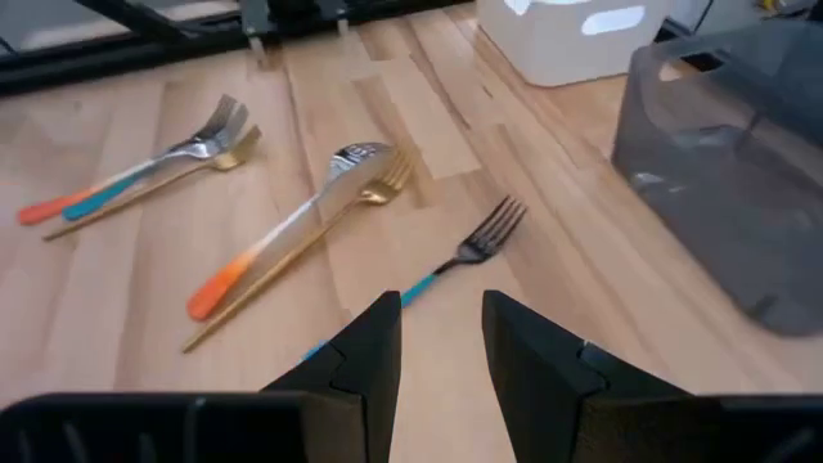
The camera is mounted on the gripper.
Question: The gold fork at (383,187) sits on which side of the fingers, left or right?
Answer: In this image, the gold fork at (383,187) sits on the gripper's left.

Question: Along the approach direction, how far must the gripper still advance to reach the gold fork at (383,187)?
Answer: Counting only the direction the gripper points, the gold fork at (383,187) is ahead of the jaw tips by 223 millimetres.

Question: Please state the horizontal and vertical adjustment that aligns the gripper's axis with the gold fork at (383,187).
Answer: To center the gold fork at (383,187) on the tool axis, the gripper moves 30 millimetres to the left and 25 millimetres down.

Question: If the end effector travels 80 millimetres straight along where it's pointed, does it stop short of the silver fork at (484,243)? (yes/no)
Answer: yes

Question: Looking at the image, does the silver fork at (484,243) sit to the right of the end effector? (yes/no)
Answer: yes

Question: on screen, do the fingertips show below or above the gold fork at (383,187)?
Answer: The fingertips appear below the gold fork at (383,187) in the shot.

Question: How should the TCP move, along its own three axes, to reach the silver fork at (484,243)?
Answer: The hand-frame displacement from the fingertips to the silver fork at (484,243) is 41 millimetres to the right, 51 millimetres down and 169 millimetres forward.

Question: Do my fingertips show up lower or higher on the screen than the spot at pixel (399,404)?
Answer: The fingertips are higher in the camera image.

